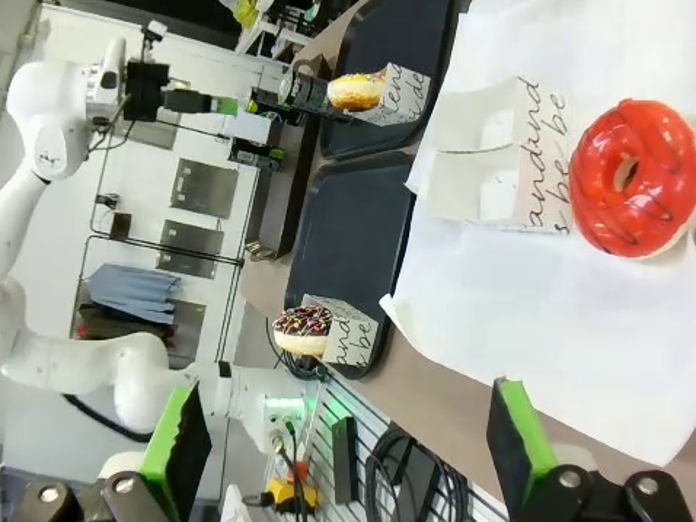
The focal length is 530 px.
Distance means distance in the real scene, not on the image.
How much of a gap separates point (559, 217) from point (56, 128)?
2.140ft

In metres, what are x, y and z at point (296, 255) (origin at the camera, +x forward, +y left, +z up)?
(0.855, 0.084, 0.009)

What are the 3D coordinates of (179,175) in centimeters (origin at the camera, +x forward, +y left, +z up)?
(354.2, 118.0, 60.0)

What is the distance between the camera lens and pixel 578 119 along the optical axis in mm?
336

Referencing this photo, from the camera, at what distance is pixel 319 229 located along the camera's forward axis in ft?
2.613

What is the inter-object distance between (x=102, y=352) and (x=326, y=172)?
1.791 ft

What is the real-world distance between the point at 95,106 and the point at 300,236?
15.05 inches

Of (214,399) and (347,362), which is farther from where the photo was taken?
(214,399)

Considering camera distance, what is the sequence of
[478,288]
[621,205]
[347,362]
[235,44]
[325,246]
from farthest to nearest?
1. [235,44]
2. [325,246]
3. [347,362]
4. [478,288]
5. [621,205]

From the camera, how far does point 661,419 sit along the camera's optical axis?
0.776 feet

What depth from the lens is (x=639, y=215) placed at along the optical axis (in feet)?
0.814

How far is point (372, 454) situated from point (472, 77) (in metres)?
0.565

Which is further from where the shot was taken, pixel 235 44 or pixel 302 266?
pixel 235 44

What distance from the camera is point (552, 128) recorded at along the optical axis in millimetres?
337

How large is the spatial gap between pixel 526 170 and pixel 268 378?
2.816 ft

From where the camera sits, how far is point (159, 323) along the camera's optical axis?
3.708 meters

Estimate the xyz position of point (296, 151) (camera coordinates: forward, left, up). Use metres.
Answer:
(0.987, 0.098, 0.208)

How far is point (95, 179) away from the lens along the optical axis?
11.114ft

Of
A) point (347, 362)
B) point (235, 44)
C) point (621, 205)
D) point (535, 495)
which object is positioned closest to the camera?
point (535, 495)

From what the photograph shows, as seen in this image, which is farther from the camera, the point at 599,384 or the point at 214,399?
the point at 214,399

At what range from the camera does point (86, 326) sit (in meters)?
3.557

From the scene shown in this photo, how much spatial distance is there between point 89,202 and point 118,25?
133.9 cm

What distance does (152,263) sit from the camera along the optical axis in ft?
11.881
